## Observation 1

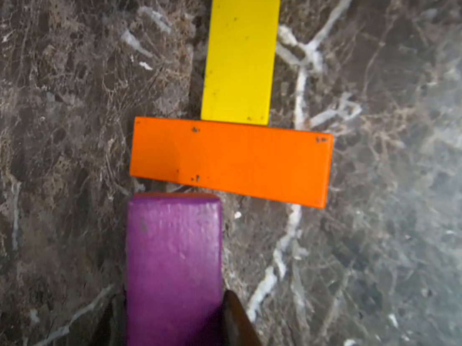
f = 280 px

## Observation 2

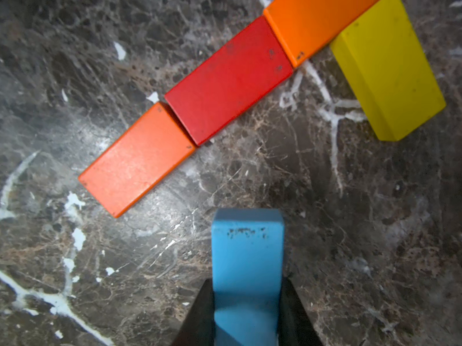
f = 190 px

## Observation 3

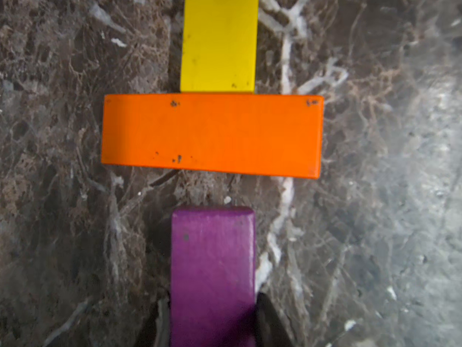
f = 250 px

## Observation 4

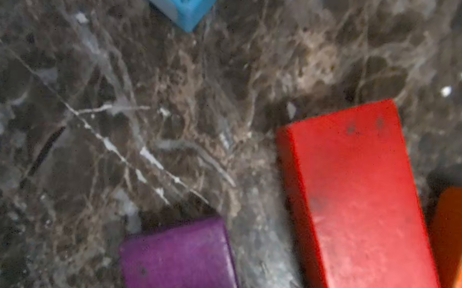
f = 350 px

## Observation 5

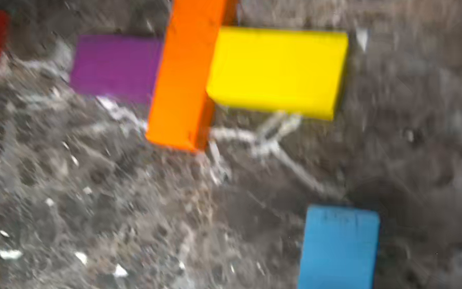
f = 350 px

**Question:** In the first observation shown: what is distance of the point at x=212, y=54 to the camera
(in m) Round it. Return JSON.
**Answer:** {"answer_m": 0.13}

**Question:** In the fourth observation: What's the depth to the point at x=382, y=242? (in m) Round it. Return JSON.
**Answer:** {"answer_m": 0.09}

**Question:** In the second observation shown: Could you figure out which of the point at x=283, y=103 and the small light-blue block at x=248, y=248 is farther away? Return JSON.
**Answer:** {"answer": "point at x=283, y=103"}

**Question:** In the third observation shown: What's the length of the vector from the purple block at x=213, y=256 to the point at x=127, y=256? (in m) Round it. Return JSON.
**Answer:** {"answer_m": 0.05}

